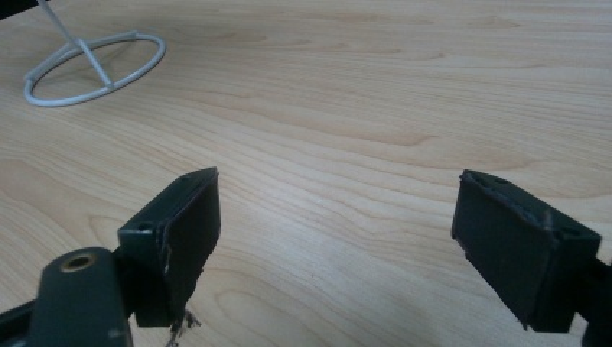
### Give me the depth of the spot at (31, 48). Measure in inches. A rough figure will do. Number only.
16

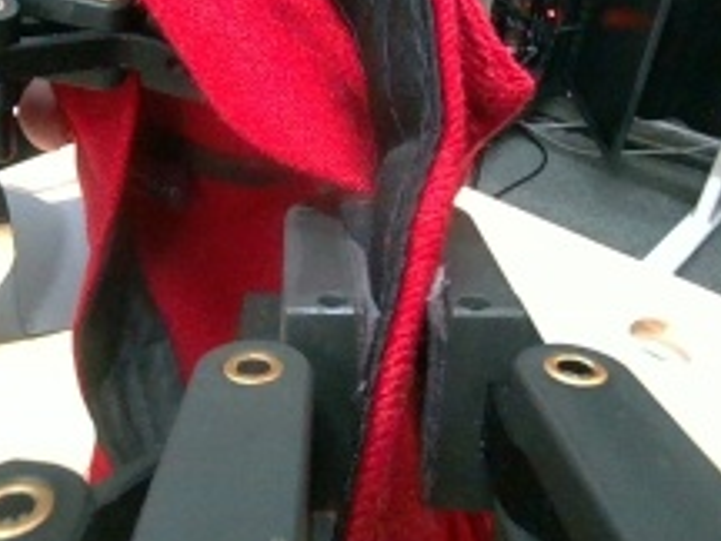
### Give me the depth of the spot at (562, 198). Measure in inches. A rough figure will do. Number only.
75

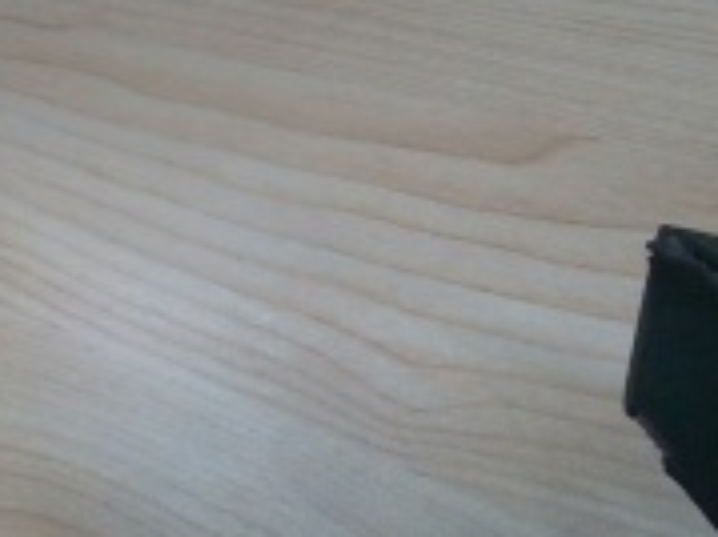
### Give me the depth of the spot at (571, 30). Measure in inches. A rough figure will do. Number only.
8

